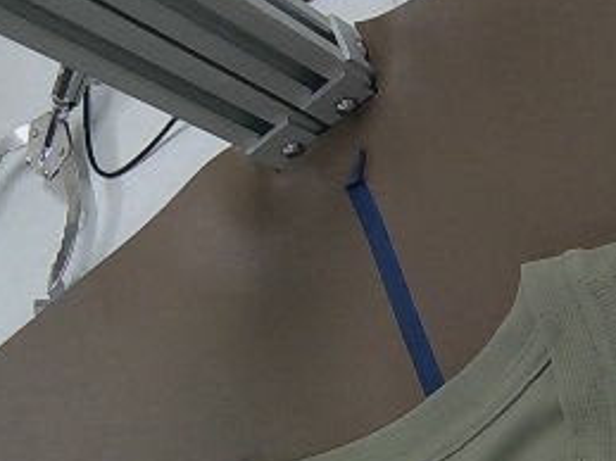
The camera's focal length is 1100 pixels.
(1) Say the depth of the point at x=155, y=312.
Solution: 0.542m
(2) How far from the camera would you say the point at x=77, y=129 is?
Solution: 0.796m
(3) Compute the depth of the point at x=324, y=210 in camera coordinates.
Solution: 0.486m
